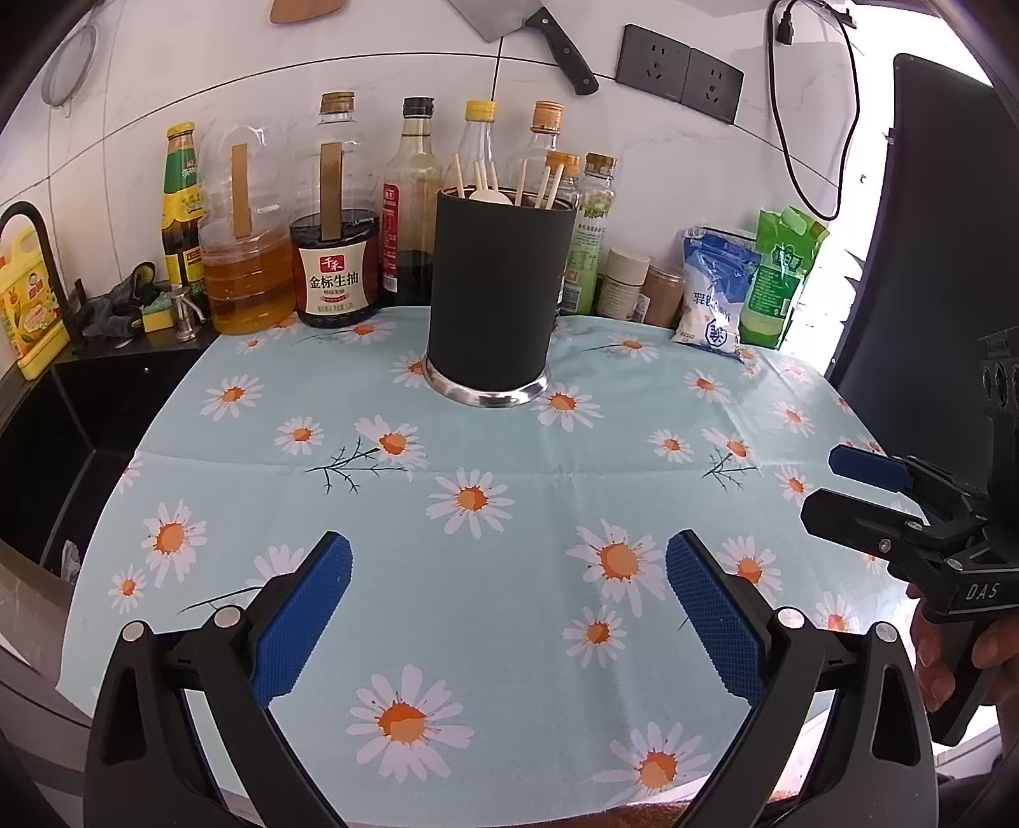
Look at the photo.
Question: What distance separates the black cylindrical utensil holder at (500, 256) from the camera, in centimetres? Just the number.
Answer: 25.1

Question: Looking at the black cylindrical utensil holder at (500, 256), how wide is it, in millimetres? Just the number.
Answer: 98

